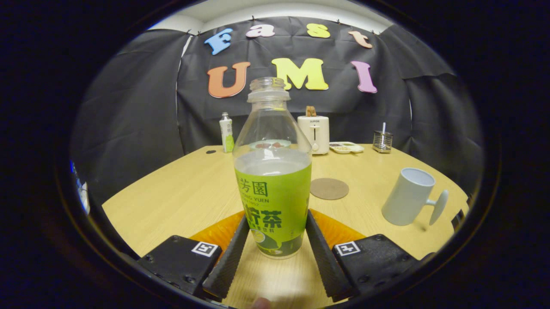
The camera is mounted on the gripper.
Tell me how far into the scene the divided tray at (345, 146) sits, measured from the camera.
Its depth is about 58.0 centimeters.
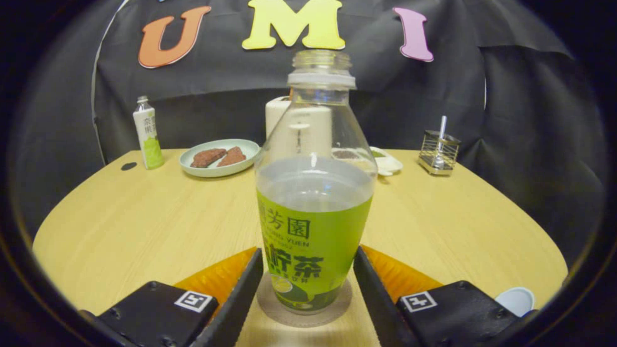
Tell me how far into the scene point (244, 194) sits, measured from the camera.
Its depth is about 34.2 centimeters.
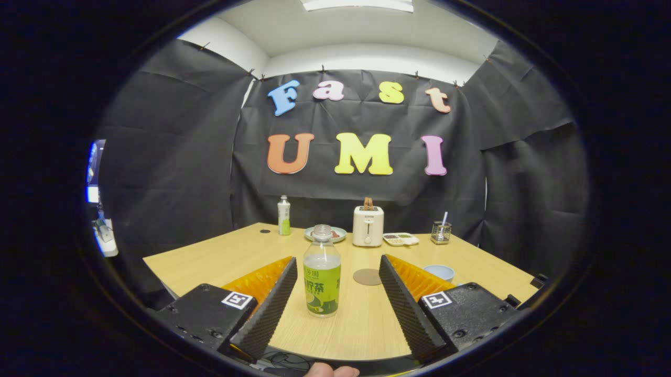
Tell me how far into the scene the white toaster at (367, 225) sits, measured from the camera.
Its depth is about 65.3 centimeters.
